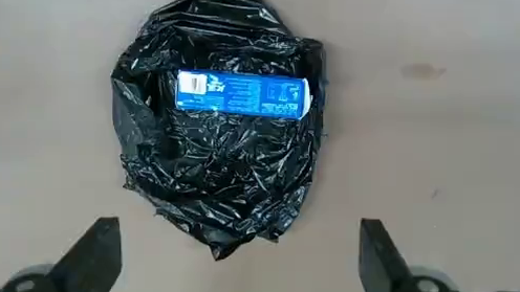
Q: Please estimate how far the black bag located at (228, 176) lies from the blue pack located at (202, 90). I need it in cm. Reply in plain English.
A: It's about 16.4 cm.
Q: Quick one: is the black bag located at (228, 176) under 50 cm wide? Answer yes or no.
A: Yes
Q: How wide must the gripper open to fit around the blue pack located at (202, 90), in cm? Reply in plain English.
A: 5.4 cm
